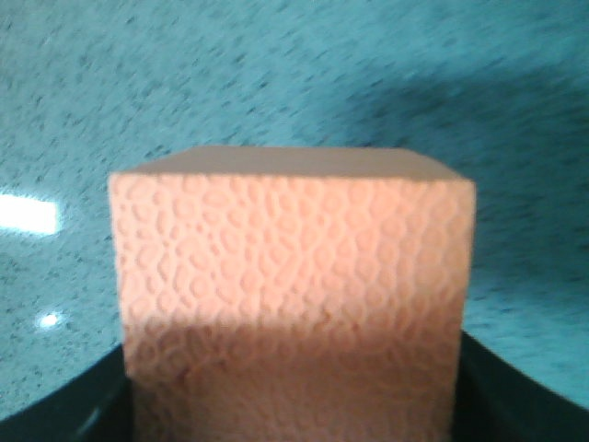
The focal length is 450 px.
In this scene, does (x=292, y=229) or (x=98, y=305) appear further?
(x=98, y=305)

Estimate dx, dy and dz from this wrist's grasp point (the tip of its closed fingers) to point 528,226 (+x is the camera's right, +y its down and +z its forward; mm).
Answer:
(87, -26, 56)

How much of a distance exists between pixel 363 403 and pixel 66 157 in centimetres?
21.2

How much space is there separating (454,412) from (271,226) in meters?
0.04

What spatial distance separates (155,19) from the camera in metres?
0.21

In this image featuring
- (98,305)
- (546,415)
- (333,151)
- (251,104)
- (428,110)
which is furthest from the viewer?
(98,305)

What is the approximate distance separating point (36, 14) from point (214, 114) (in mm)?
112

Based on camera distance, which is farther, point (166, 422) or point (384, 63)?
point (384, 63)

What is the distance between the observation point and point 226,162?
8.9 cm

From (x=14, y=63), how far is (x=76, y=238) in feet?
0.32

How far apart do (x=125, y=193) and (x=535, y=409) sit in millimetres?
69

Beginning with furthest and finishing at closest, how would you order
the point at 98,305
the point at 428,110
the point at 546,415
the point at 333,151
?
the point at 98,305, the point at 428,110, the point at 333,151, the point at 546,415

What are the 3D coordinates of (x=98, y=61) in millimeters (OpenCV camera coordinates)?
(-94, -73, 223)

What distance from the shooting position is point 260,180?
0.07m

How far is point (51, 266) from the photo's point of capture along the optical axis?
24.5cm

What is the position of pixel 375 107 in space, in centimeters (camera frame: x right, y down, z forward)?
(3.4, -4.2, 18.5)

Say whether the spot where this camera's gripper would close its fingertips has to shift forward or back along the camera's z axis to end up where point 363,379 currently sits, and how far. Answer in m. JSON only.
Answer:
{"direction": "back", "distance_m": 0.040}

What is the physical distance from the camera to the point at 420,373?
7.5 cm

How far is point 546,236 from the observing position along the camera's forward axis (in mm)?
171

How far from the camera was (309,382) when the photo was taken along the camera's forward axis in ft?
0.24

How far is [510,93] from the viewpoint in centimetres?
17.0

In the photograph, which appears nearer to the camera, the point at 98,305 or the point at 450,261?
the point at 450,261

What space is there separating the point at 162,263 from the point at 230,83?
0.14 metres

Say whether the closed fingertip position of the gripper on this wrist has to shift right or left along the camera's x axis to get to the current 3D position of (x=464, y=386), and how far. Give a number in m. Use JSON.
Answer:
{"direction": "right", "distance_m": 0.026}

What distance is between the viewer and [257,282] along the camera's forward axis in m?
0.07

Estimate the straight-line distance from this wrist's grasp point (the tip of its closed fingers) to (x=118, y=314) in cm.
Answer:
15.2

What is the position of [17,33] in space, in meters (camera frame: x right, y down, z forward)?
(-0.142, -0.091, 0.236)
